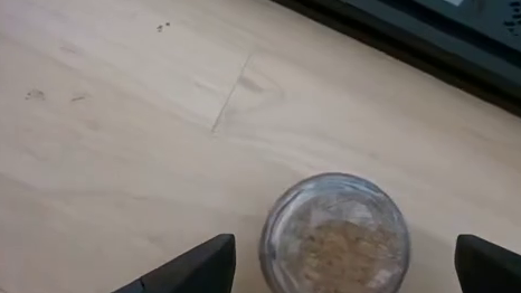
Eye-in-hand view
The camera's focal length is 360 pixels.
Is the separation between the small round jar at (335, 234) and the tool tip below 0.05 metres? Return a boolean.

True

